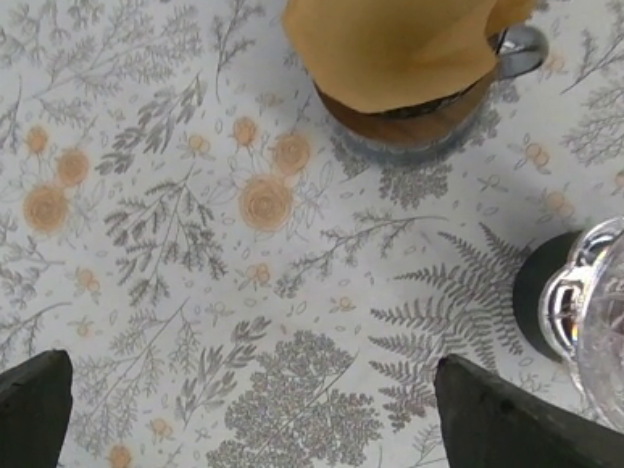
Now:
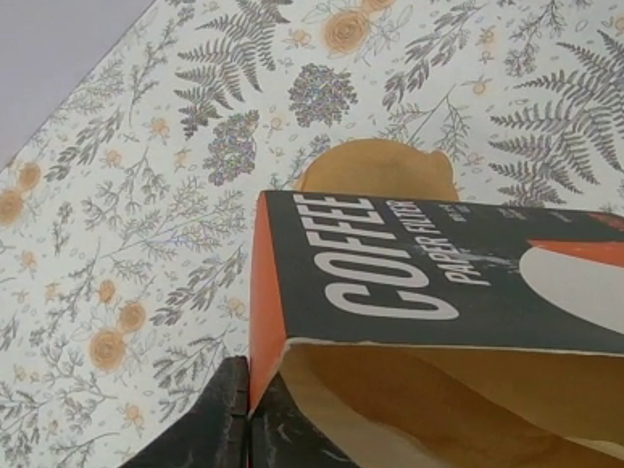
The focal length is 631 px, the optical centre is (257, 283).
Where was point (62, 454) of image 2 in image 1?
[4, 333]
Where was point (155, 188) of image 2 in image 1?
[85, 9]
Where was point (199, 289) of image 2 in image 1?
[152, 128]
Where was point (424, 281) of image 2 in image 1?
out of view
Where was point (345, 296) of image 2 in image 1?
moved
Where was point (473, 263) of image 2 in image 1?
out of view
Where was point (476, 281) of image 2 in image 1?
out of view
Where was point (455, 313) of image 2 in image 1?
out of view
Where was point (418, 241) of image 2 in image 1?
out of view
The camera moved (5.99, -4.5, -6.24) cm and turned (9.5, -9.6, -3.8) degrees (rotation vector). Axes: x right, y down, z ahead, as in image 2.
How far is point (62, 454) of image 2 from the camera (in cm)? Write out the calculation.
In image 1: (4, 333)
Lens distortion: small
Without the rotation = (4, 333) rotated by (-9.5, 9.6, 3.8) degrees = (110, 422)
Disparity in x = 110 - 62 = 48 px
Pixels from centre = 110 - 257 = -147 px
Depth = (focal length * move right - pixels from centre * move ahead) / disparity = (631 * 5.99 - (-147) * (-6.24)) / 48 = (3779.69 - 917.28) / 48 = 2862.41 / 48 = 59.6 cm
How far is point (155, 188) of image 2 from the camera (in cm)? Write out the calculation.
In image 1: (85, 9)
Lens distortion: small
Without the rotation = (85, 9) rotated by (-9.5, 9.6, 3.8) degrees = (215, 125)
Disparity in y = 125 - 188 = -63 px
Pixels from centre = 125 - 283 = -158 px
Depth = (focal length * move down - pixels from centre * move ahead) / disparity = (631 * (-4.5) - (-158) * (-6.24)) / (-63) = (-2839.5 - 985.92) / (-63) = -3825.42 / (-63) = 60.7 cm
